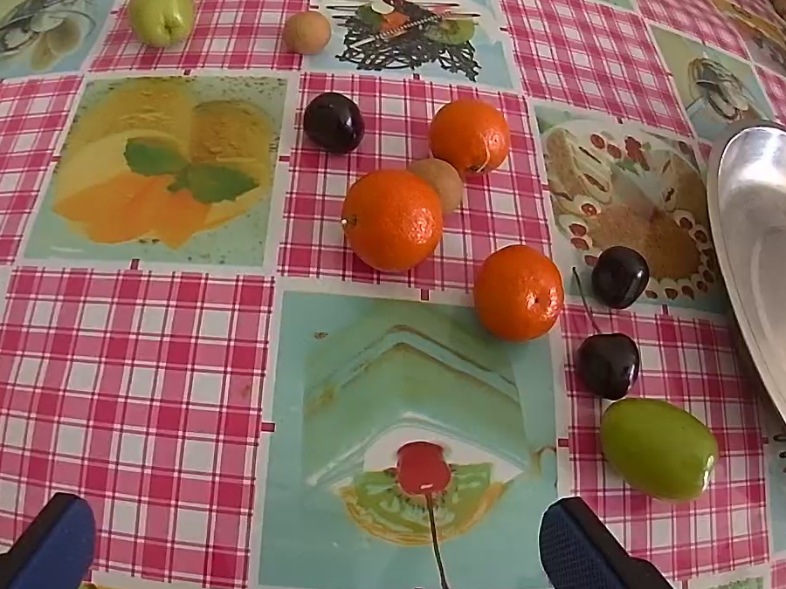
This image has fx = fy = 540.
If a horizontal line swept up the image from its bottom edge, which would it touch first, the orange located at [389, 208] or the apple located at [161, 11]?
the orange
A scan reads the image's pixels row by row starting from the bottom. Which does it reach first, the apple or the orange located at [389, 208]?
the orange
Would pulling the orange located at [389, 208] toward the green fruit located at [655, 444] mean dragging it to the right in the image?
yes
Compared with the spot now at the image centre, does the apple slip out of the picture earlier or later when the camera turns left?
later
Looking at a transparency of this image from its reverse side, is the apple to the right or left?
right
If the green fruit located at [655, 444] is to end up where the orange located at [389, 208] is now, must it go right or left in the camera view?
left
